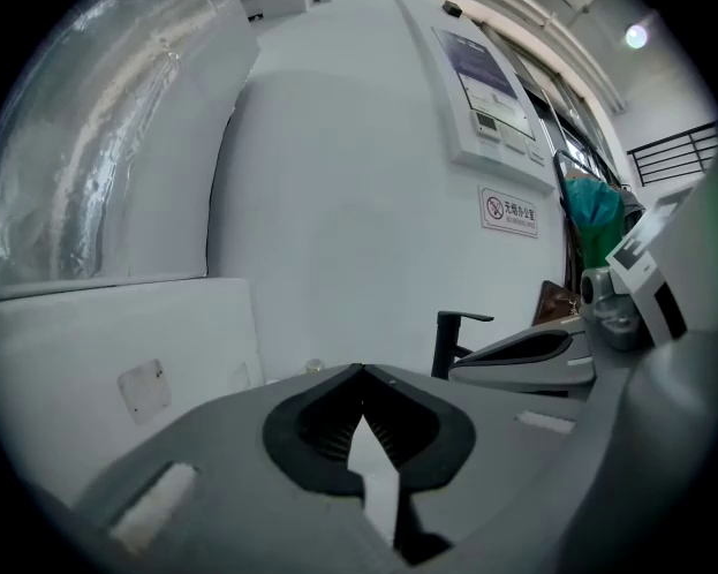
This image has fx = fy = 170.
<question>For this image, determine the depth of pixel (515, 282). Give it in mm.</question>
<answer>392 mm</answer>
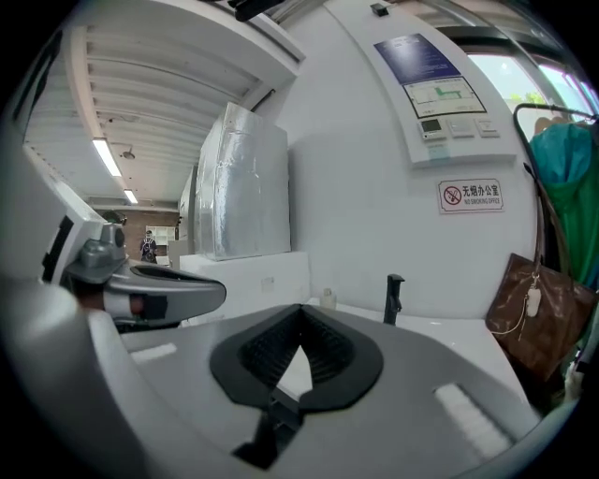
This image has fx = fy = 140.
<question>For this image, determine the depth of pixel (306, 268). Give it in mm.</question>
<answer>659 mm</answer>
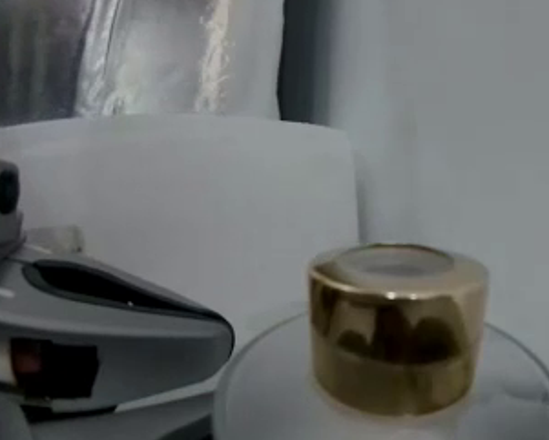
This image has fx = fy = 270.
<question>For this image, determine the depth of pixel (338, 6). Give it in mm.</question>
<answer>289 mm</answer>
